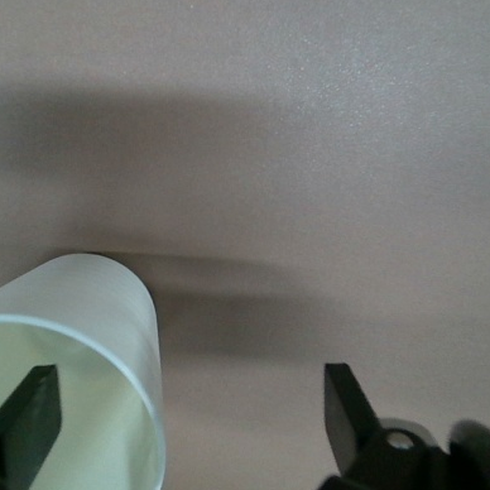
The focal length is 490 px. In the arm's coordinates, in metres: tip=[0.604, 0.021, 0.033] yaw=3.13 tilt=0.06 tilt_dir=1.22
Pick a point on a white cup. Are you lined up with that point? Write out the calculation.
White cup: pixel (76, 315)
Going straight down, the gripper lands at: (195, 328)
Error right in the image ≈ -0.025 m
Error up in the image ≈ 0.037 m
Image right, in the arm's axes = (cos(yaw), sin(yaw)) = (cos(3.13), sin(3.13)) = (-1.000, 0.012)
Image up, in the arm's axes = (-sin(yaw), cos(yaw)) = (-0.012, -1.000)
Move = error right × image right + error up × image up = -0.025 × (-1.000, 0.012) + 0.037 × (-0.012, -1.000) = (0.025, -0.037) m
Target = tip + move = (0.604, 0.021) + (0.025, -0.037) = (0.629, -0.016) m
Length of the move = √(0.025² + (-0.037)²) = 0.045 m
Lined up (within 0.02 m)? 0.045 ≥ 0.02, so no
